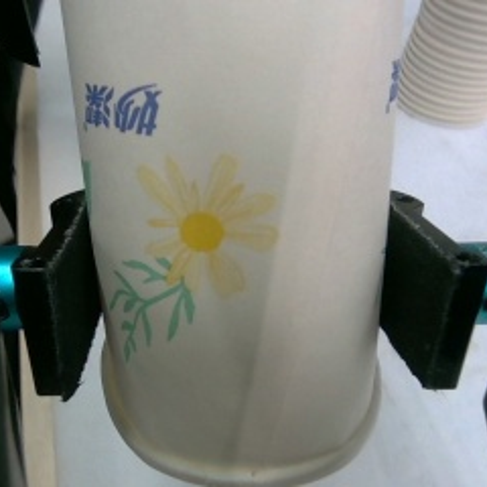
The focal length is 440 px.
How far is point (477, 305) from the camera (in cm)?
7.7
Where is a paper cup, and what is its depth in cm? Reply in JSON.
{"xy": [236, 92], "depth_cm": 6.6}
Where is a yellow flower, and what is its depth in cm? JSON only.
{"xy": [210, 218], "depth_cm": 7.3}
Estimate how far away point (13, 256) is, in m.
0.084
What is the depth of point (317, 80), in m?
0.065
